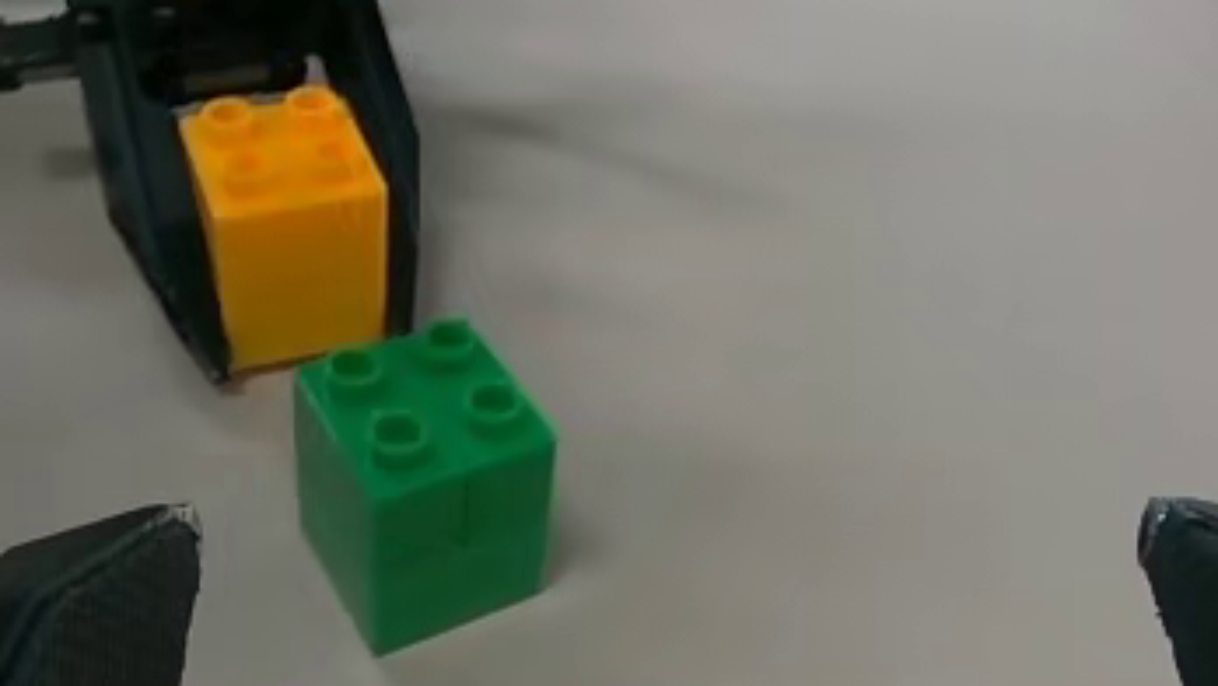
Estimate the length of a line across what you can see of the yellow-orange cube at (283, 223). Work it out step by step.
Physical span ≈ 3.1 cm
Edge pixels: (209, 240), (386, 200)
Apparent span = √((386 - 209)² + (240 - 200)²) = 181 px
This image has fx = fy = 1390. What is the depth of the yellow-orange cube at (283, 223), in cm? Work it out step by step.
Depth = focal length · physical span / apparent span = 1390 · 3.1 / 181 = 23.8 cm
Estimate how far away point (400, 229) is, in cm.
25.6
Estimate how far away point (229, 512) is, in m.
0.234
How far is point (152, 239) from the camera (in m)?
0.244
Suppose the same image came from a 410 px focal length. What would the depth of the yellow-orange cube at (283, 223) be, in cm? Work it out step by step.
Depth = focal length · physical span / apparent span = 410 · 3.1 / 181 = 7.0 cm
